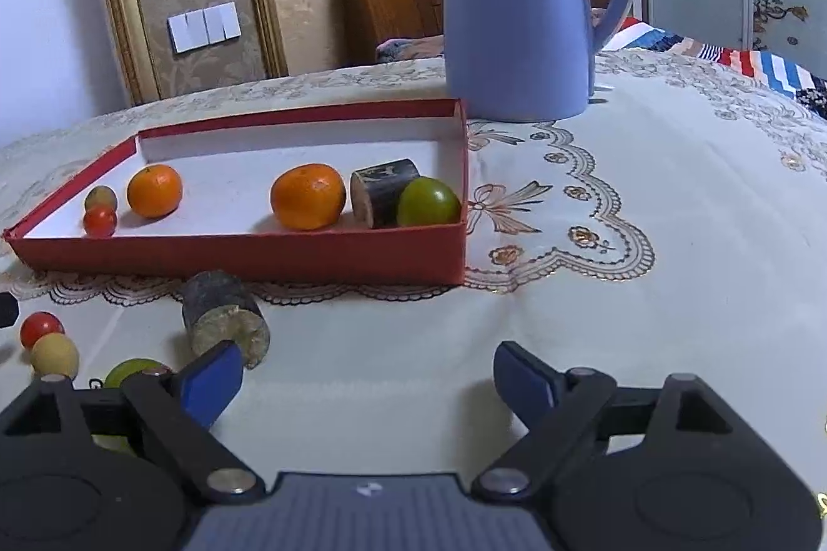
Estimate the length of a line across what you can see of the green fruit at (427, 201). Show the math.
True span ~ 3.0 cm
Opposite edges: (399, 201), (459, 201)
Apparent span = 459 - 399 = 60 px
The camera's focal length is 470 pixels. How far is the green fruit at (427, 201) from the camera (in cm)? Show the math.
Distance from the camera = focal length * true span / apparent span = 470 * 3.0 / 60 = 23.5 cm
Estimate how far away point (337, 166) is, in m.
0.346
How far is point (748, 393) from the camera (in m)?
0.127
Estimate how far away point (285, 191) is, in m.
0.260
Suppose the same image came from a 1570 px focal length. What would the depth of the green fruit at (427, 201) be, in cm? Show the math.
Distance from the camera = focal length * true span / apparent span = 1570 * 3.0 / 60 = 78.5 cm
